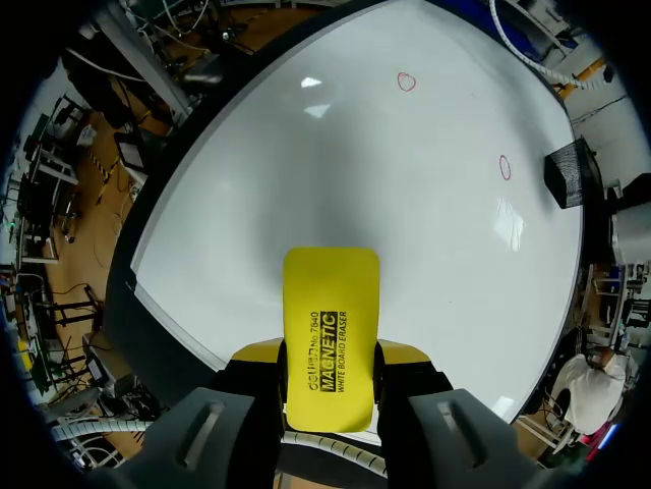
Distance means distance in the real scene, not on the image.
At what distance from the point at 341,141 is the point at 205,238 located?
15.4 cm

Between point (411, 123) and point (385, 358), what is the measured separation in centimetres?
21.6

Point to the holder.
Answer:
(567, 174)

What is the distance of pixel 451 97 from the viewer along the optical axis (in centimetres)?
19.2

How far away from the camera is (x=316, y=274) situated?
0.315 ft

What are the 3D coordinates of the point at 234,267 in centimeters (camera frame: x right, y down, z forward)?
(-8.3, 1.6, 17.2)

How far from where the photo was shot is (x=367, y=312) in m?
0.094

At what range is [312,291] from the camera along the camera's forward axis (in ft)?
0.308

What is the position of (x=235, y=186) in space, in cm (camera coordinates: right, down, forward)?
(-8.7, -5.7, 17.7)

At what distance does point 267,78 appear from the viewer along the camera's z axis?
0.187 metres

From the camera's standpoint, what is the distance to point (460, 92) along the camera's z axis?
19.4 cm

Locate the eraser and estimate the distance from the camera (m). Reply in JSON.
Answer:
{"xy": [329, 337], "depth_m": 0.090}

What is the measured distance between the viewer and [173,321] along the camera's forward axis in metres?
0.166

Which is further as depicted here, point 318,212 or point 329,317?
point 318,212

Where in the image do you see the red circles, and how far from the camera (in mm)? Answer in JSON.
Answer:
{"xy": [407, 82], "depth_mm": 191}

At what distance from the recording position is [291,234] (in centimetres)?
17.5

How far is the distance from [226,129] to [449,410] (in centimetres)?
26.5

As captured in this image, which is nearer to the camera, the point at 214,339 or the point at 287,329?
the point at 287,329

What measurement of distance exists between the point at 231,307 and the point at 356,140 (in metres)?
0.190
